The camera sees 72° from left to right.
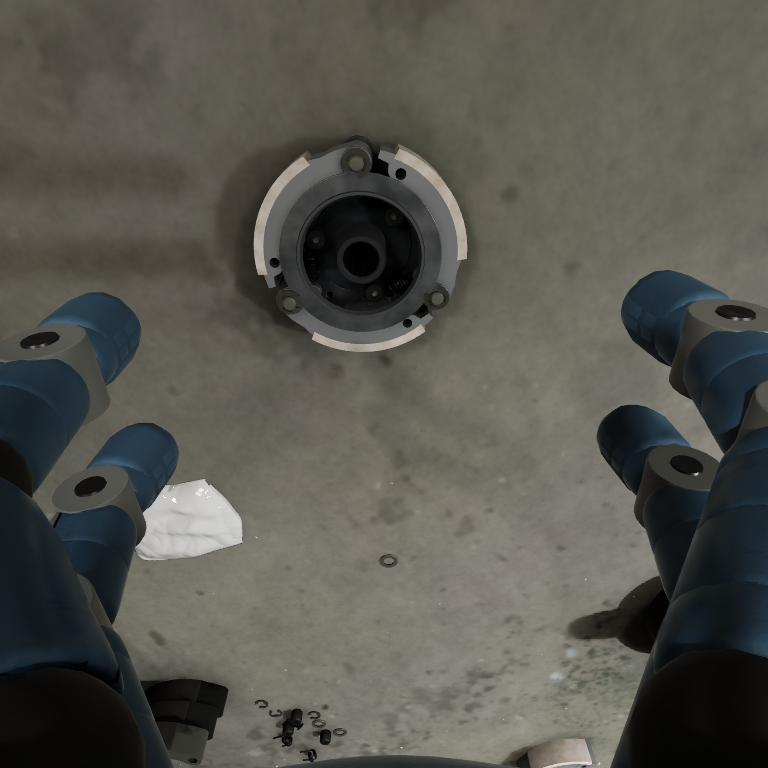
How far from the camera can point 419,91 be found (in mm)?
246

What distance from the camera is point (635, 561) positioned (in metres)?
0.41

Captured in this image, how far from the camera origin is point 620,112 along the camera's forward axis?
0.25 m

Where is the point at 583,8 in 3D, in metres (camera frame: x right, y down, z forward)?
(0.087, -0.164, 0.231)

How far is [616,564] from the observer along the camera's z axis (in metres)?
0.41

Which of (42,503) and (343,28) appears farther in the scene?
(42,503)

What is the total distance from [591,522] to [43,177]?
0.40m

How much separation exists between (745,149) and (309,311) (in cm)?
23.1

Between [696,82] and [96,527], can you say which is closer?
[96,527]

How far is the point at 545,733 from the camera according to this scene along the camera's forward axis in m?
0.54

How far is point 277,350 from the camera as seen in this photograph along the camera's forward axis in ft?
1.03

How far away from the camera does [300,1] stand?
0.23 m

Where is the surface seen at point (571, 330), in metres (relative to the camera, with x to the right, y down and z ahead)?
(0.110, -0.031, 0.309)

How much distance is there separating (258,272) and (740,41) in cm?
24.5

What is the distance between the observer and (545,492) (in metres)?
0.37

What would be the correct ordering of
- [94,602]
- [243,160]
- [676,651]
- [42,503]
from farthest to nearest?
[42,503]
[243,160]
[94,602]
[676,651]

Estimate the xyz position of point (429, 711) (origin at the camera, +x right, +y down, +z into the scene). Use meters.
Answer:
(0.044, 0.316, 0.511)

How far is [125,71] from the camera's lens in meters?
0.24

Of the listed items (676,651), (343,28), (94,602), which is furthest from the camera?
(343,28)

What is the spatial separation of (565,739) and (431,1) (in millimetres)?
635

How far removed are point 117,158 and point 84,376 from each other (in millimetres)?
203

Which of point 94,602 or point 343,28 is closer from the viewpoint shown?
point 94,602

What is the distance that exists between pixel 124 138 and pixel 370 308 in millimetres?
144
